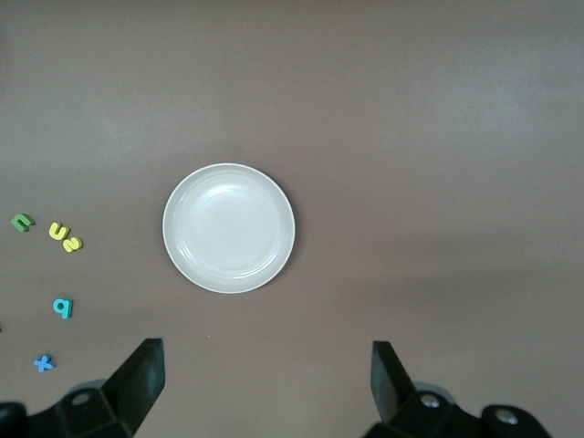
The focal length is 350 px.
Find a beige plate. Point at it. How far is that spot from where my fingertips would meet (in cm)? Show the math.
Where the fingertips would meet: pixel (271, 349), depth ≈ 16.4 cm
Beige plate: pixel (230, 228), depth ≈ 55.0 cm
Ahead = object depth - fingertip depth = 55.0 - 16.4 = 38.6 cm
Right of the fingertips ≈ -8.8 cm
Down from the fingertips ≈ -4.7 cm
Straight-line distance = √(ahead² + right² + down²) = √(38.6² + (-8.8)² + (-4.7)²) = 39.9 cm
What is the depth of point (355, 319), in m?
0.576
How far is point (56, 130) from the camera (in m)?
0.534
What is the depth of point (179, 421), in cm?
60.5
